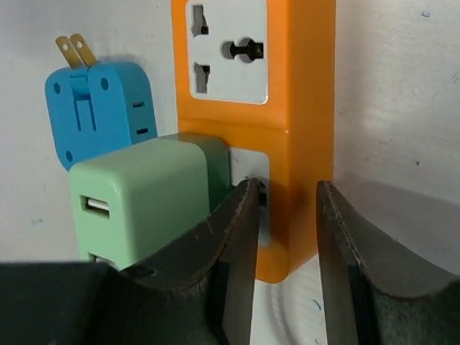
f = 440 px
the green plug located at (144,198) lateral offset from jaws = Left 39 millimetres.
